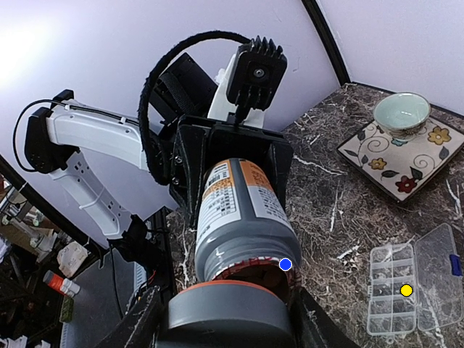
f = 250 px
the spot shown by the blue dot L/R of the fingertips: right
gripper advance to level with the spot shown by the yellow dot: 9.2 cm
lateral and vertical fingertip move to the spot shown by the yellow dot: right: 23.8 cm; down: 15.4 cm
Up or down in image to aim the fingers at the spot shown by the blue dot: up
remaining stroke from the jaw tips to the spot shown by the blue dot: 0.8 cm
